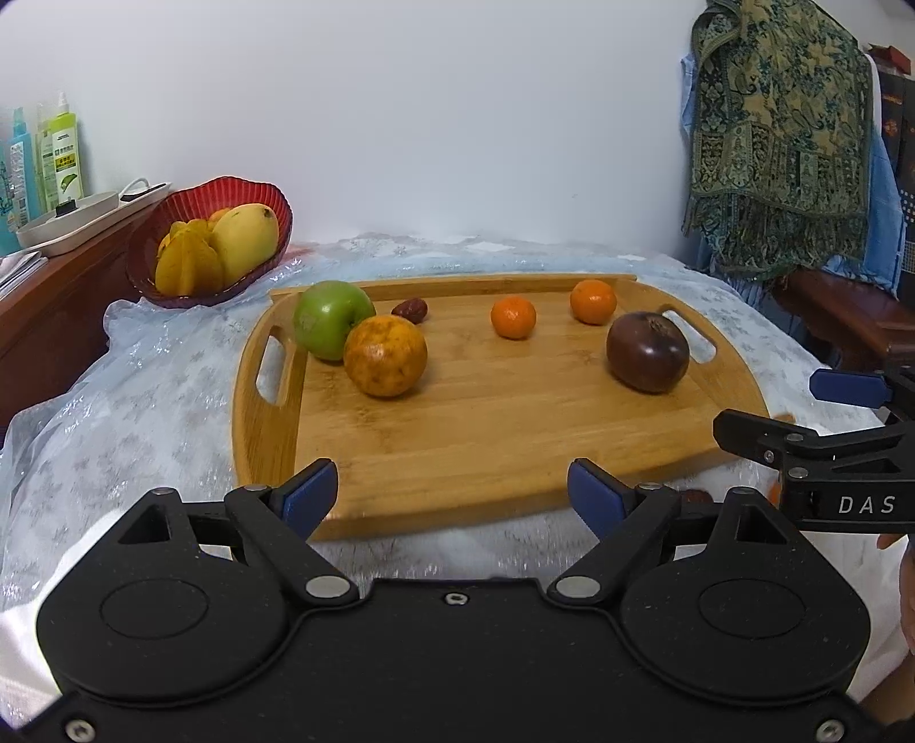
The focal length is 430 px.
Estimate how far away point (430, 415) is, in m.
0.266
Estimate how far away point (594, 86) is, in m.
0.583
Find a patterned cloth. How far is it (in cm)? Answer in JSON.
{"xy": [778, 136], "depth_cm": 53.8}
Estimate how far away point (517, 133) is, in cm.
62.0
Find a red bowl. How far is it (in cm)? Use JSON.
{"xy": [188, 200], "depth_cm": 46.8}
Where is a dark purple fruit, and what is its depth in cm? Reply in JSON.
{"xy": [647, 360], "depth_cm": 27.3}
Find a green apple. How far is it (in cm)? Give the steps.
Pixel: (332, 319)
Edge pixels: (305, 349), (352, 284)
Apparent span = sqrt((352 - 305)^2 + (349 - 284)^2) = 80 px
Actual span ≈ 5.7 cm
Distance from the camera = focal length * actual span / apparent span = 430 * 5.7 / 80 = 30.6 cm
